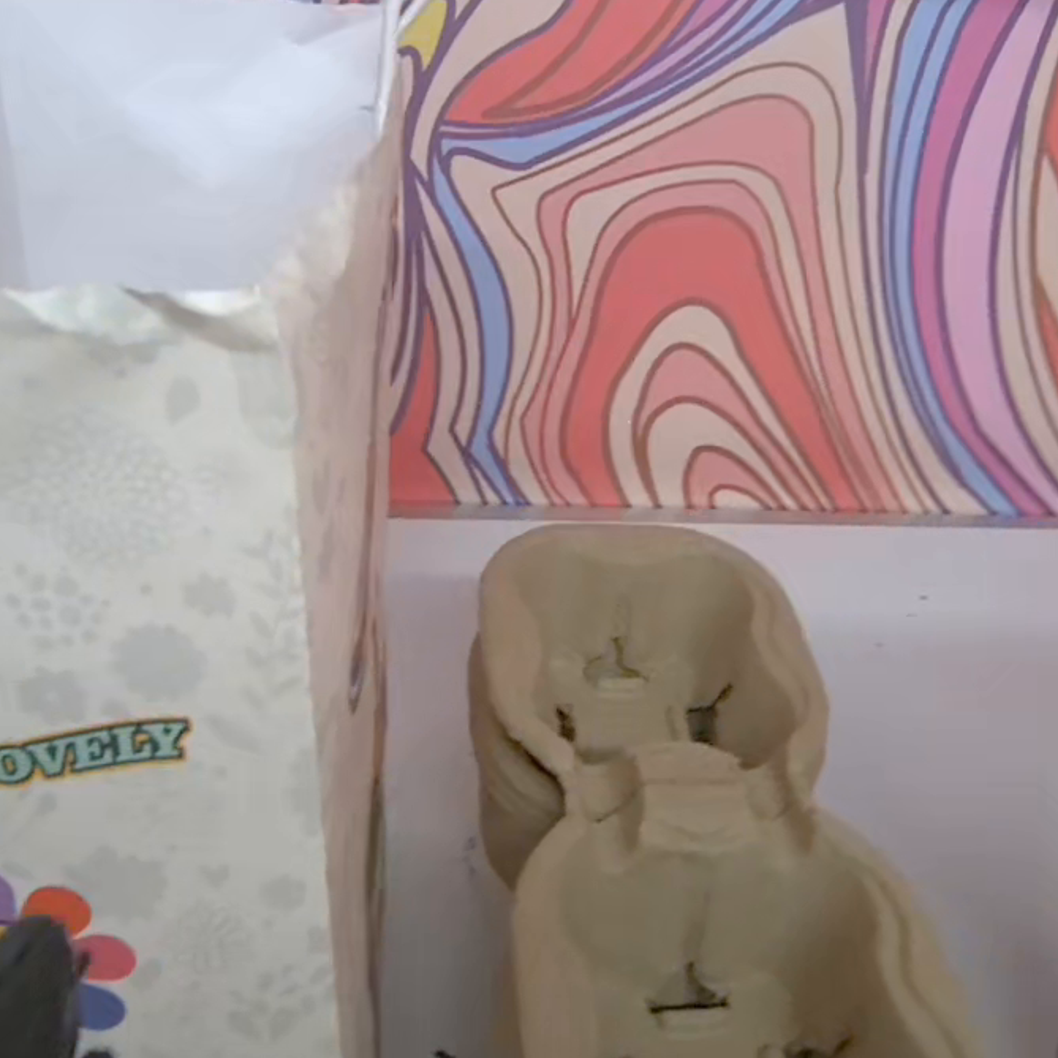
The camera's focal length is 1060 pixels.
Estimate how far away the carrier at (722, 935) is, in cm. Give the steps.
True size ≈ 10.5 cm
Edge pixels: (507, 954), (926, 918)
Apparent size = sqrt((926 - 507)^2 + (954 - 918)^2) = 421 px
Depth = focal length * true size / apparent size = 1060 * 10.5 / 421 = 26.4 cm
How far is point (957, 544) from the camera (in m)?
0.578
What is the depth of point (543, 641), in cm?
35.7
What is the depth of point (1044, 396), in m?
0.611
